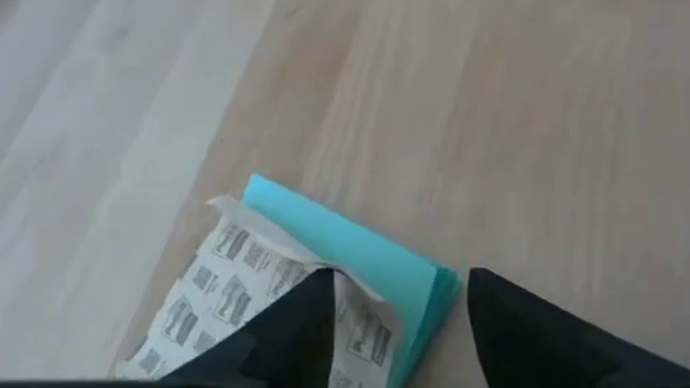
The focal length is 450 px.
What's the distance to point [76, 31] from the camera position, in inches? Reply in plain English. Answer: The distance from the camera to point [76, 31] is 11.0 inches.
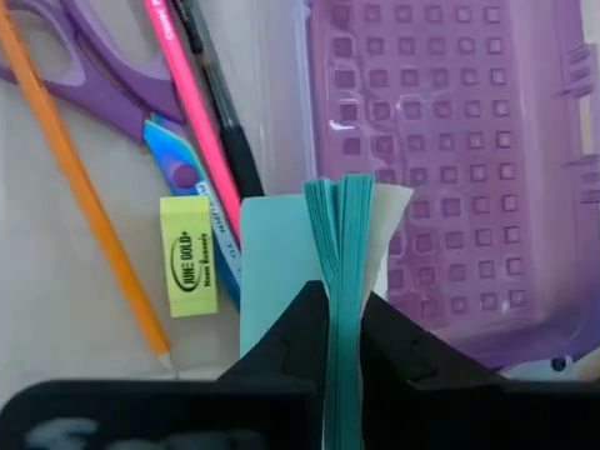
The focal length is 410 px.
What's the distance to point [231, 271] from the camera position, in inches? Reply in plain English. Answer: The distance from the camera to point [231, 271] is 6.9 inches.
